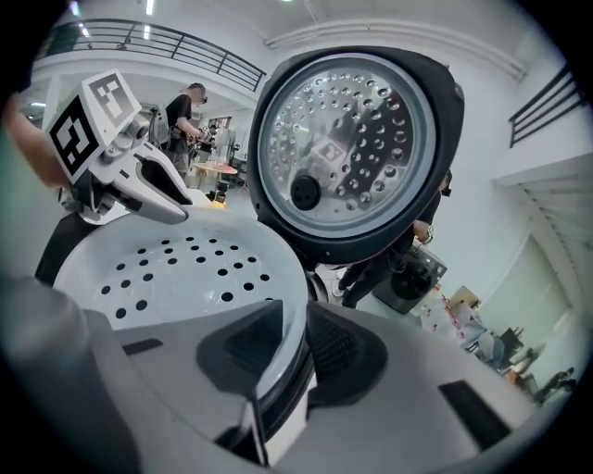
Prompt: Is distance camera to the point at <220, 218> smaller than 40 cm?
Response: Yes.

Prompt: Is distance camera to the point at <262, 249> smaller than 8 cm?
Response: No.

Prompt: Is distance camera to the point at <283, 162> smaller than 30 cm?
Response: Yes.

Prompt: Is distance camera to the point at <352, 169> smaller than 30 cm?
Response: Yes.

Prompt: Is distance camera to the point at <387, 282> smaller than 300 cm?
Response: Yes.

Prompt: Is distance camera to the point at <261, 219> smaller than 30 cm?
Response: Yes.

